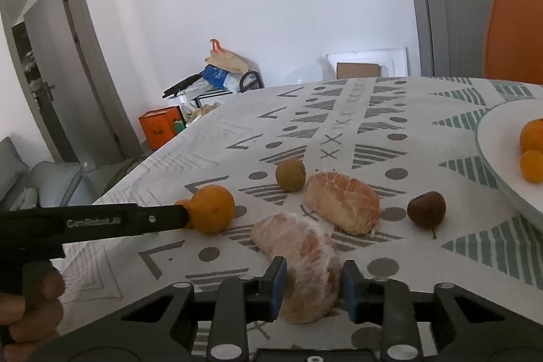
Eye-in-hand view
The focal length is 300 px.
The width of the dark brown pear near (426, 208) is 26 mm.
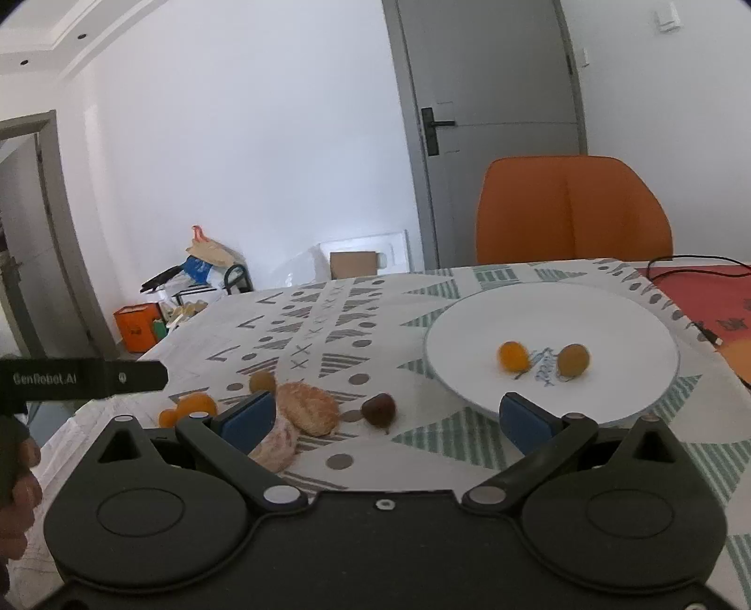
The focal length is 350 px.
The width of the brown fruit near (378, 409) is 25 mm.
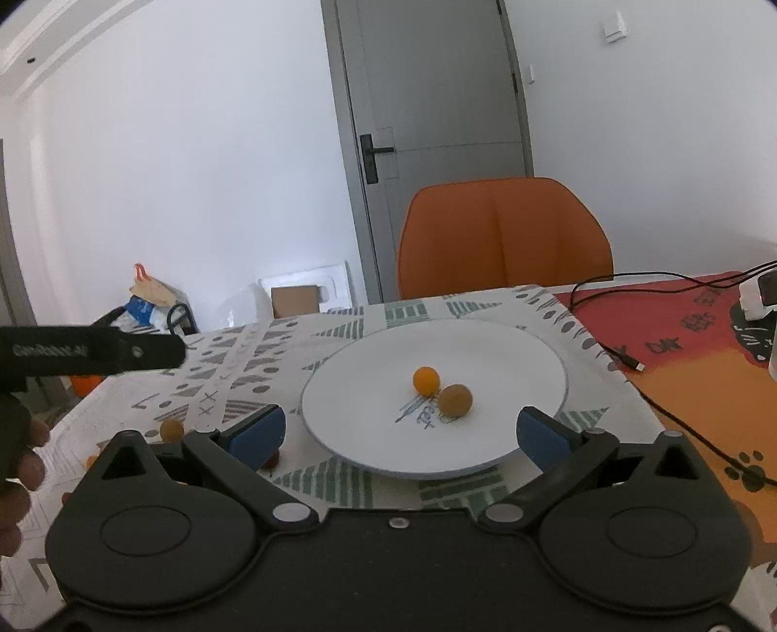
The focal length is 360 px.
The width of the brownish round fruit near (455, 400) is 28 mm.
